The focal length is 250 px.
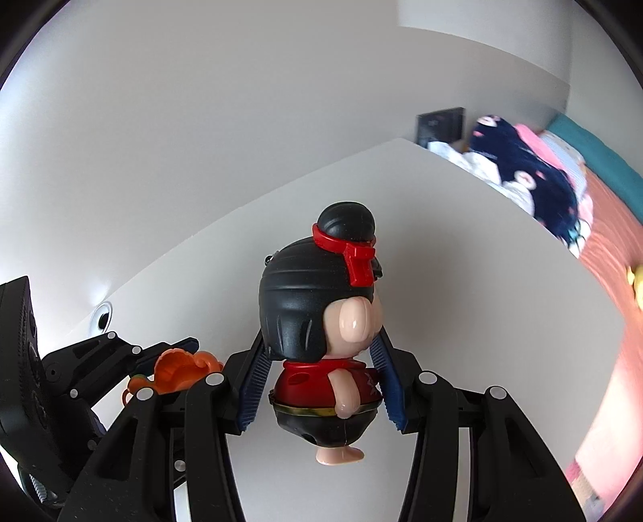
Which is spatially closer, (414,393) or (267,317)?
(414,393)

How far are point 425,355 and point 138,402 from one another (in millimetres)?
190

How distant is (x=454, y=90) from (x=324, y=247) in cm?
51.9

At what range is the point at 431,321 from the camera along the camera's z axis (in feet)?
0.633

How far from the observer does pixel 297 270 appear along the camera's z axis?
0.093 metres

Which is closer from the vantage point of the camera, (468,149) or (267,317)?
(267,317)

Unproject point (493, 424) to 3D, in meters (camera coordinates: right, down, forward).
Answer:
(0.051, 0.046, 0.049)

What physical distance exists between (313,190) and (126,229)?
26.1 centimetres

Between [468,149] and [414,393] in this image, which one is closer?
[414,393]

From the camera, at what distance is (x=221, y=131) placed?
239mm

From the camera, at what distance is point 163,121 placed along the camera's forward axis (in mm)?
190

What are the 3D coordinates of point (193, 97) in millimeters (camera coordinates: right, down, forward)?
(-139, -189, 191)

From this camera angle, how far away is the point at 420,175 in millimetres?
310

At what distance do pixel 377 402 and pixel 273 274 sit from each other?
6.5 centimetres

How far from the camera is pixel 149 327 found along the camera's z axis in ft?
0.758

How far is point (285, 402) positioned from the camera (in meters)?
0.080

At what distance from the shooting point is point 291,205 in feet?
1.005

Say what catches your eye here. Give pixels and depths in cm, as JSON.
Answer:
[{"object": "figurine", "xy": [317, 313], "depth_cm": 8.7}, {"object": "dark blue cloth", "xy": [522, 176], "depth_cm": 32.8}]
